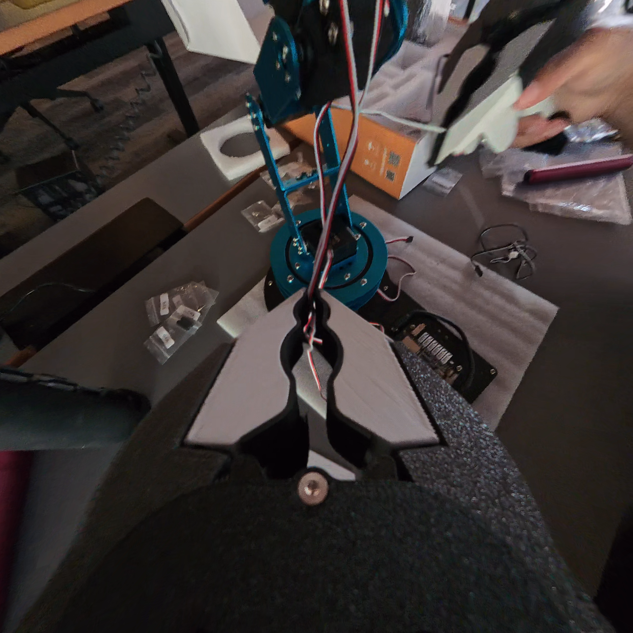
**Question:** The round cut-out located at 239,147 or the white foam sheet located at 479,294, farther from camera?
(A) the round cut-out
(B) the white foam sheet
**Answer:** A

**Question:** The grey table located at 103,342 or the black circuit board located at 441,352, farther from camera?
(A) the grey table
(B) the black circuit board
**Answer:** A

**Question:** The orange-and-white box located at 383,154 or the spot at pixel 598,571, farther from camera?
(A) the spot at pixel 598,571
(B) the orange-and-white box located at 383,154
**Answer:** B

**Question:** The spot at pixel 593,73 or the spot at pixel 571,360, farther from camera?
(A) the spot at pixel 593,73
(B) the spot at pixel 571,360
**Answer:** B

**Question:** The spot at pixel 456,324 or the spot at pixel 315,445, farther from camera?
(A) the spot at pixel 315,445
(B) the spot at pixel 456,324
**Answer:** B

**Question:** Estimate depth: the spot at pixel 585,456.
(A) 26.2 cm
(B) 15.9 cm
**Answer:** A

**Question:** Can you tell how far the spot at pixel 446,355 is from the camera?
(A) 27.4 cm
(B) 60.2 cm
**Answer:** A

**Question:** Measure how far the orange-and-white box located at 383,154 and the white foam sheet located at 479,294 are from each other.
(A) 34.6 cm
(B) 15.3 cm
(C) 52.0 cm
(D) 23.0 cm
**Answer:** D

